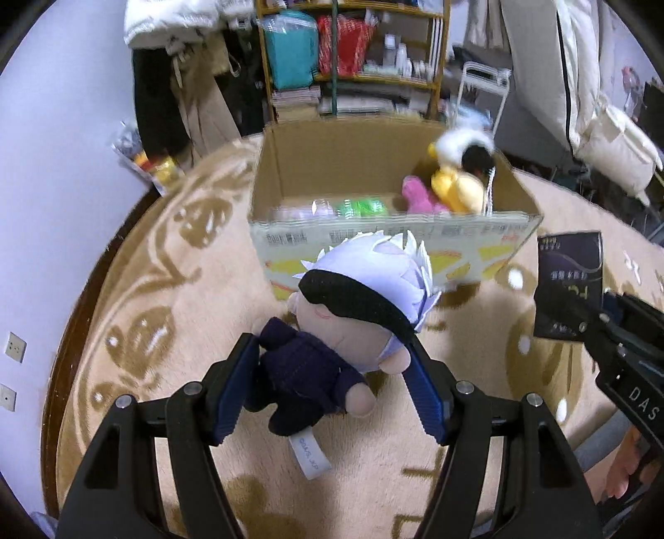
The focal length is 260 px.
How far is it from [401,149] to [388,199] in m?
0.075

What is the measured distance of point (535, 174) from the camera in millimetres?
969

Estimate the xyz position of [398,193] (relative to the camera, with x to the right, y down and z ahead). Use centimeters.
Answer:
(9.1, -10.2, 31.4)

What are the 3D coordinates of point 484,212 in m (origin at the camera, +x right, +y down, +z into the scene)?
(0.146, -0.055, 0.203)

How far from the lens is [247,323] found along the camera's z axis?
23.2 centimetres

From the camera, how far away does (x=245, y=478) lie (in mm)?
154

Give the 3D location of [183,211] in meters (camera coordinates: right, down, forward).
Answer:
(-0.227, -0.093, 0.346)

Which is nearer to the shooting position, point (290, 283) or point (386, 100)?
point (290, 283)

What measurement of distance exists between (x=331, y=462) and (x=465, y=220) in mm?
214

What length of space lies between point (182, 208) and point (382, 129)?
1.031ft

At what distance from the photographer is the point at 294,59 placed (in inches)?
26.82

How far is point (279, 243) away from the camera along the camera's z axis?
0.164 m

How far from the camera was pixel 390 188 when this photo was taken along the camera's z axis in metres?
0.308

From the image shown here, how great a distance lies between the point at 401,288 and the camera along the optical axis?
0.331 ft

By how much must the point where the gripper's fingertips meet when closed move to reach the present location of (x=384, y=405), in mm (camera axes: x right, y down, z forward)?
(49, 81, 64)

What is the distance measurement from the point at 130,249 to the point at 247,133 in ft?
2.782

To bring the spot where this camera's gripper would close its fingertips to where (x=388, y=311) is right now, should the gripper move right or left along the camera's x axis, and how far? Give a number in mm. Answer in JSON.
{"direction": "right", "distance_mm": 23}

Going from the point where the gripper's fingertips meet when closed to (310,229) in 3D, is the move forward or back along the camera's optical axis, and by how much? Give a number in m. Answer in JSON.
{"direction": "forward", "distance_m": 0.025}

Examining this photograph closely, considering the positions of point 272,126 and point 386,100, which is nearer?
point 272,126

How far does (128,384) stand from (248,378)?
22.2 cm

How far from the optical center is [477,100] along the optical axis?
0.815 meters

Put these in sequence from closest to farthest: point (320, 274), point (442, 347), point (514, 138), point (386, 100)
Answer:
point (320, 274)
point (442, 347)
point (386, 100)
point (514, 138)

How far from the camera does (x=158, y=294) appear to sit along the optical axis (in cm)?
25.9

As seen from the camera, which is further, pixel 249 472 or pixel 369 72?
pixel 369 72

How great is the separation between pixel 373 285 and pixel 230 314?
182 mm

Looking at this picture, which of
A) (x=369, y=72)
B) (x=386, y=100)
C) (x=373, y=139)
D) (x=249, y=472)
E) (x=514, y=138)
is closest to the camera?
(x=249, y=472)

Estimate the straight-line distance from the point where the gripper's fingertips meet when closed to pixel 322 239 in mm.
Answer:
65
